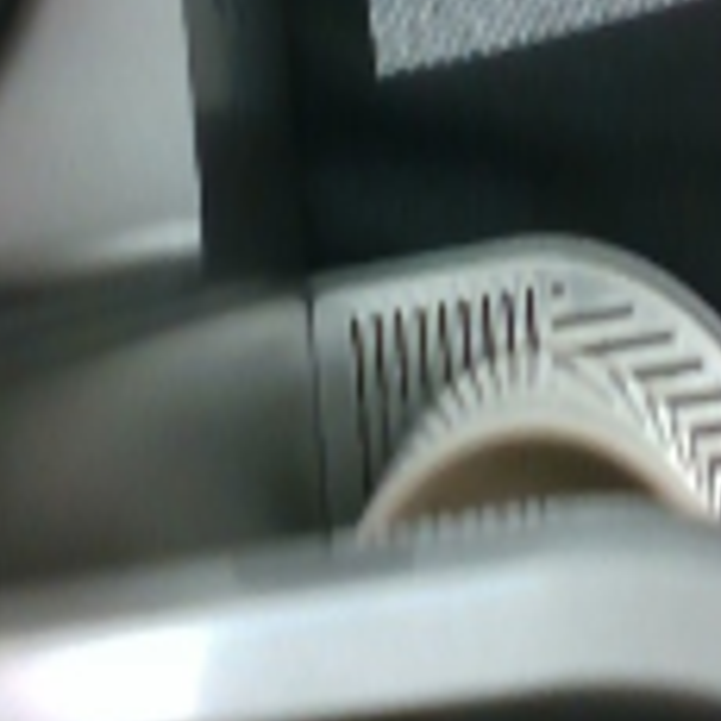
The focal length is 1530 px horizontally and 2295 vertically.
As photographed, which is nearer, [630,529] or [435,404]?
[630,529]

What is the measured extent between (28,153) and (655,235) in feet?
0.60

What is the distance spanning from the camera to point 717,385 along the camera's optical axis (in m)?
0.39

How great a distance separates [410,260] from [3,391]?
0.715ft

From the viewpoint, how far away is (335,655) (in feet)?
0.42

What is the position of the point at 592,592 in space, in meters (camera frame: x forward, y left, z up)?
(0.125, -0.019, -0.013)

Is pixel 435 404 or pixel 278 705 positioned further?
pixel 435 404

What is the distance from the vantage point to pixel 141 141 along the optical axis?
0.945 ft

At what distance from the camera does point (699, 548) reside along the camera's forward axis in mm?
125

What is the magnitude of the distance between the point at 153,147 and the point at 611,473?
4.00 inches

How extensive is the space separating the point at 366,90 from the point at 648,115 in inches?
2.99

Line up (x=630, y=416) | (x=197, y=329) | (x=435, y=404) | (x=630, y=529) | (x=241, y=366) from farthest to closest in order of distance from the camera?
(x=435, y=404), (x=630, y=416), (x=241, y=366), (x=197, y=329), (x=630, y=529)

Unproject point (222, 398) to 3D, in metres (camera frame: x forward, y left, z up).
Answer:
(0.299, 0.027, -0.005)

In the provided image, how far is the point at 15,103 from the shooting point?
0.954 feet

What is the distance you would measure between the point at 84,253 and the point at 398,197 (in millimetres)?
140

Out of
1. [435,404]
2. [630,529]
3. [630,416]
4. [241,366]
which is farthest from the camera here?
[435,404]

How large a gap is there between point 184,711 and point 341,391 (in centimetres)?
27.2

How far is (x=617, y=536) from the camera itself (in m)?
0.13

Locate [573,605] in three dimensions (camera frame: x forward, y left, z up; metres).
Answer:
(0.125, -0.017, -0.013)

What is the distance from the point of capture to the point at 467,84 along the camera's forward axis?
41.2 centimetres

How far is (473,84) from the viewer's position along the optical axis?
0.41 m

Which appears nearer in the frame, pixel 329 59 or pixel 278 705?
pixel 278 705

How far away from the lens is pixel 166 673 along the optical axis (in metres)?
0.13
